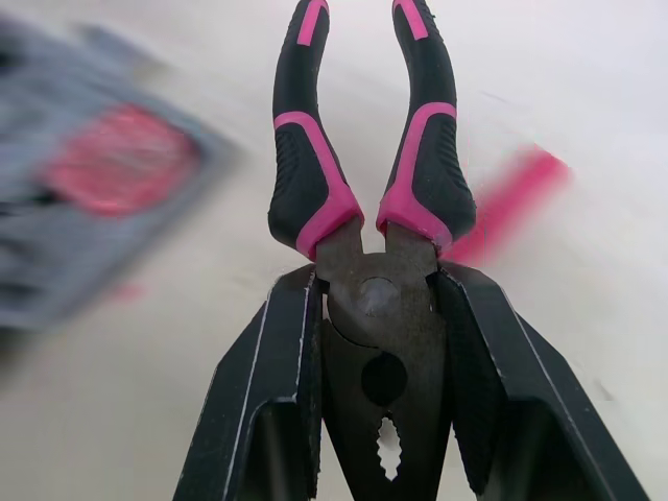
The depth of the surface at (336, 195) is 0.089 m.
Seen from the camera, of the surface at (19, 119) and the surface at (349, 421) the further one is the surface at (19, 119).
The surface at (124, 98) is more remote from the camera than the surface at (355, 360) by 0.140 m.
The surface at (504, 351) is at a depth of 0.061 m.
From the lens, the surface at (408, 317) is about 0.076 m away.
